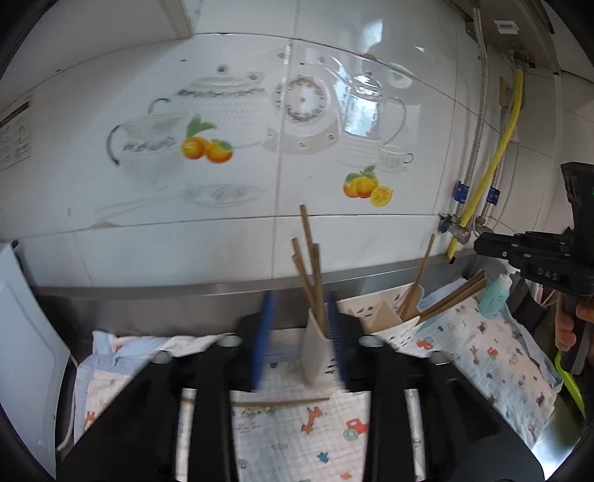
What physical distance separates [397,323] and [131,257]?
1.331ft

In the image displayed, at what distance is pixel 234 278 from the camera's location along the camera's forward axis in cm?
35.0

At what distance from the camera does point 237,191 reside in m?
0.287

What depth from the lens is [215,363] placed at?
0.208 feet

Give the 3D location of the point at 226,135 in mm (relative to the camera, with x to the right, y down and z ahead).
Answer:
(-89, -126, 248)

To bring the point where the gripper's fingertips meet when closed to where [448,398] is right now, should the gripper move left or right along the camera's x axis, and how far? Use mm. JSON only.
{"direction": "right", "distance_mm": 42}

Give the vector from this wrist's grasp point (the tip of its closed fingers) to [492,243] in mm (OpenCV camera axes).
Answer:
(189, -31, 36)

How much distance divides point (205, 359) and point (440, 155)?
0.468m

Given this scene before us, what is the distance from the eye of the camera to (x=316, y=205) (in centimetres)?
33.4

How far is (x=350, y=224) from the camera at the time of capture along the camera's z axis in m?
0.370

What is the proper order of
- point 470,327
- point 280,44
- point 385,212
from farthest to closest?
point 470,327, point 385,212, point 280,44

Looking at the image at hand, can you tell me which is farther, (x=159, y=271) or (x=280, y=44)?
(x=159, y=271)

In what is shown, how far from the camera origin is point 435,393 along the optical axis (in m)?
0.046

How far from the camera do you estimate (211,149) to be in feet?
0.819

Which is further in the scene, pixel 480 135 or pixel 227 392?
pixel 480 135

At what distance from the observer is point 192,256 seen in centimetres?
30.9

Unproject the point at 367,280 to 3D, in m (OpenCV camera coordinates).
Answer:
(0.128, 0.077, 0.416)

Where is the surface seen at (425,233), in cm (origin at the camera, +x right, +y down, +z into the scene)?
(27.5, -1.3, 44.8)

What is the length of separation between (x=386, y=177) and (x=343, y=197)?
0.084 metres

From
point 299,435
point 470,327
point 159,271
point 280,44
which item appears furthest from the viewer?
point 470,327

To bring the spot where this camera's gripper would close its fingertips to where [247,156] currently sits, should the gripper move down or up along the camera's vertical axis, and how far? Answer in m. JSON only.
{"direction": "up", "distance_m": 0.139}

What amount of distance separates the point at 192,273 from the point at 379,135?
35.5cm

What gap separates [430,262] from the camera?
18.53 inches

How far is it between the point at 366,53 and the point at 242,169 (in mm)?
248

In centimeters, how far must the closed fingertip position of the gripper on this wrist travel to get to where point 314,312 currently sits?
14.3

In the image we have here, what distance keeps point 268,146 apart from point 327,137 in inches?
3.24

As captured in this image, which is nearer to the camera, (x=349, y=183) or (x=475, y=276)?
(x=475, y=276)
